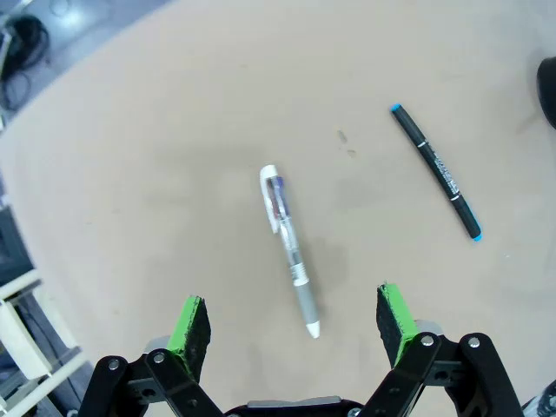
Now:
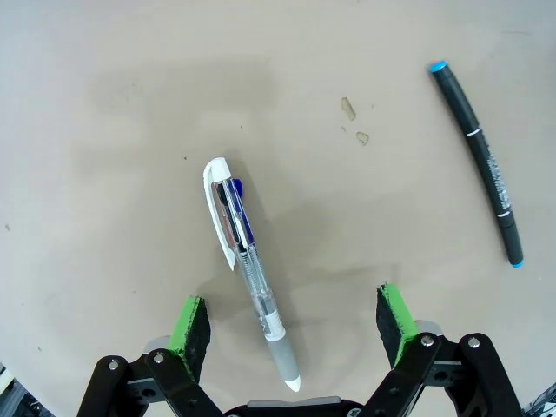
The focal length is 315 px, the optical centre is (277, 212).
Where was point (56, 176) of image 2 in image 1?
[165, 174]
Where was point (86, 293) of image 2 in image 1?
[173, 255]
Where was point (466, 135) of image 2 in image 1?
[418, 148]
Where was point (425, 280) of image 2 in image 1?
[403, 247]
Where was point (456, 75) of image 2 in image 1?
[407, 110]
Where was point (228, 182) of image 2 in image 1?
[274, 177]
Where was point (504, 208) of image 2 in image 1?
[454, 193]
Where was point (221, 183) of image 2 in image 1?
[270, 178]
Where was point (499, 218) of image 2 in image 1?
[453, 202]
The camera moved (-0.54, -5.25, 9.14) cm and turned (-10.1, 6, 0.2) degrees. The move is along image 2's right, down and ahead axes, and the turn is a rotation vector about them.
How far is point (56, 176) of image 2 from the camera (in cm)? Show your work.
Same point in image 1: (165, 174)
Lens distortion: too large to triangulate
Depth ~ 12.6 cm
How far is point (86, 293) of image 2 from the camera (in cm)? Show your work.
Same point in image 1: (173, 255)
Lens distortion: too large to triangulate
Depth ~ 14.8 cm
